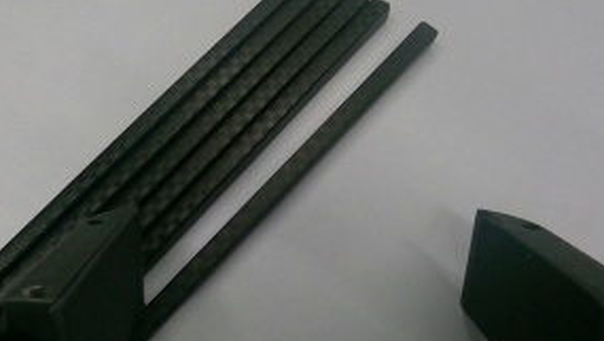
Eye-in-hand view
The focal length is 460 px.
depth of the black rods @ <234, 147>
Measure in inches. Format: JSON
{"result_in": 4.7}

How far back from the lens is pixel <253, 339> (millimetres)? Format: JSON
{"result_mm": 99}

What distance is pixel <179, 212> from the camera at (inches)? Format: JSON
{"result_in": 4.3}

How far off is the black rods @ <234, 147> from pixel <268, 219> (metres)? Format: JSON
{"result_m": 0.021}

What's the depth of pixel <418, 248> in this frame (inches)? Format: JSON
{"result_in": 4.4}

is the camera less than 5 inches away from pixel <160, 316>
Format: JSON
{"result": true}

